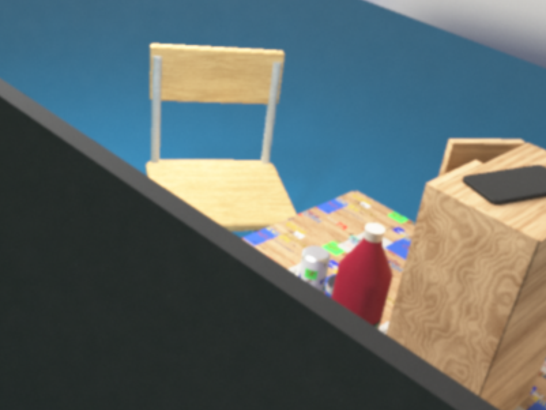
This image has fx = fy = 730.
The distance between the lens and the phone near 518,184 is 100.8 cm.
The distance from the camera to point 501,365 is 103.7 cm.
The real-world distance between point 501,365 and the phone near 518,184 is approximately 26.2 cm.
Subtracting the depth of point 377,334 from that of point 324,232 gives 123.7 cm.
Depth comparison of point 543,352 and point 512,281: the farther is point 543,352.
Relative to the camera, point 425,319 sits at a depth of 106.0 cm.
